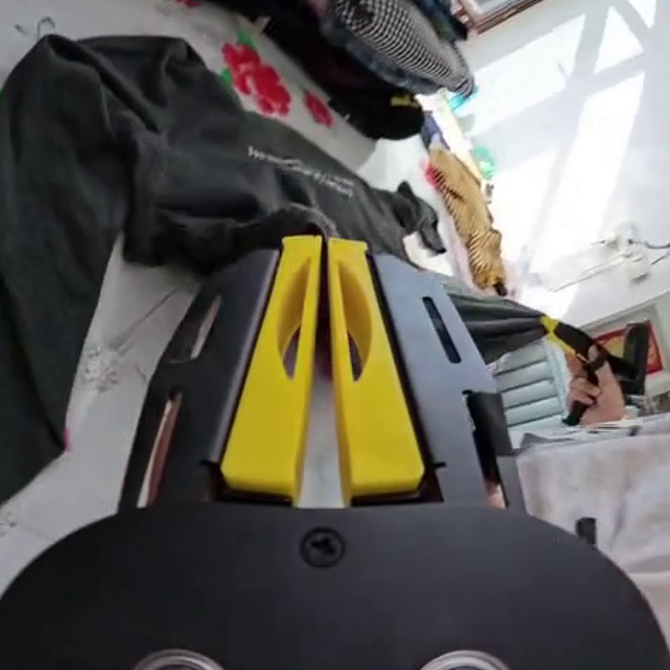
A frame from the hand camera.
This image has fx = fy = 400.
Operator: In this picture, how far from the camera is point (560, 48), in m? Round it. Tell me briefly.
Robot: From the viewpoint of this photo, point (560, 48) is 1.88 m away.
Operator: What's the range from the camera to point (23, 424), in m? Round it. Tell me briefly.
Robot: Relative to the camera, point (23, 424) sits at a depth of 0.21 m.
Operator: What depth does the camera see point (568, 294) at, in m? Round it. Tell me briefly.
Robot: In camera coordinates, point (568, 294) has a depth of 2.22 m.
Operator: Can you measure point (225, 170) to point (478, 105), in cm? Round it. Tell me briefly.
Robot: The distance of point (225, 170) from point (478, 105) is about 256 cm.
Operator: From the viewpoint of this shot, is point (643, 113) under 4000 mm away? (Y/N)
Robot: Y.
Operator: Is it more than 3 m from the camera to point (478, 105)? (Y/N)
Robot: N.
